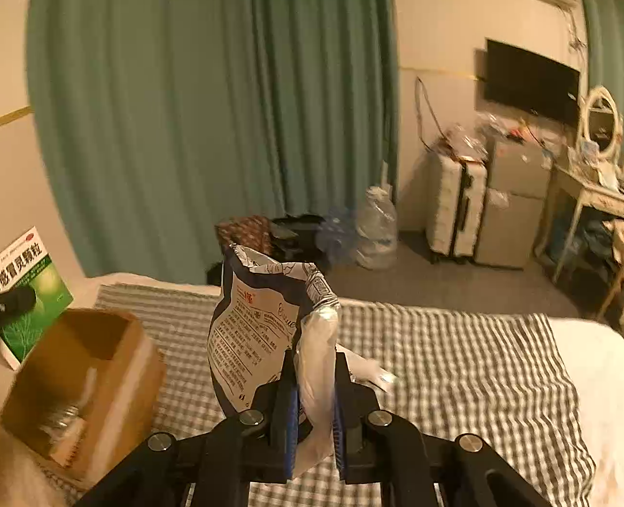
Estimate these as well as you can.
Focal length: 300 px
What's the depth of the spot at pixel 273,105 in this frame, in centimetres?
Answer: Roughly 183.8 centimetres
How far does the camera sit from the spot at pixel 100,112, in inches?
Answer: Roughly 28.3 inches
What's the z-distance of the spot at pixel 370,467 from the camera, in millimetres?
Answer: Roughly 56 millimetres
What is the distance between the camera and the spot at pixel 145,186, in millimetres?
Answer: Roughly 995 millimetres
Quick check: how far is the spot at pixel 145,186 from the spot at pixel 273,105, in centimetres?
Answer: Roughly 118.5 centimetres
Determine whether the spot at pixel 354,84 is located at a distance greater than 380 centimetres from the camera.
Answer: Nope
